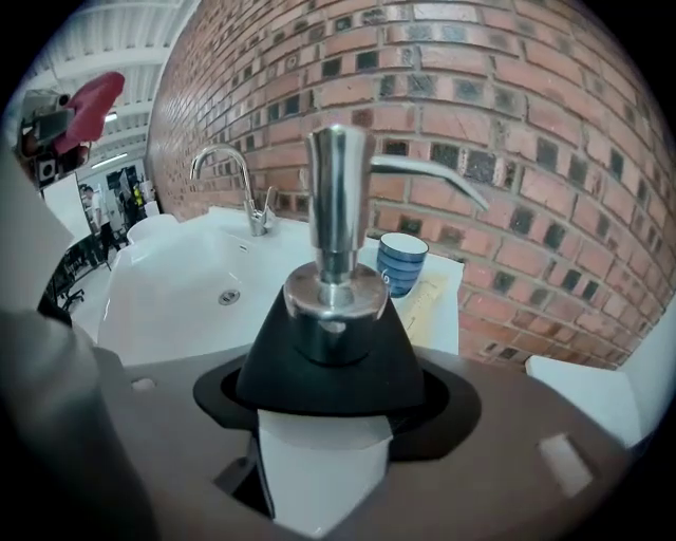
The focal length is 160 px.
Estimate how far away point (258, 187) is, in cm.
46.5
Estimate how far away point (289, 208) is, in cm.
43.9
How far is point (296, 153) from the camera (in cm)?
33.9
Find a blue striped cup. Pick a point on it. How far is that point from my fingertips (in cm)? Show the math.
Where the fingertips would meet: at (326, 341), depth ≈ 10.7 cm
Blue striped cup: at (395, 256), depth ≈ 23.2 cm
Ahead = object depth − fingertip depth = 23.2 − 10.7 = 12.5 cm
Right of the fingertips ≈ 9.7 cm
Down from the fingertips ≈ -6.8 cm
Straight-line distance = √(ahead² + right² + down²) = √(12.5² + 9.7² + (-6.8)²) = 17.2 cm
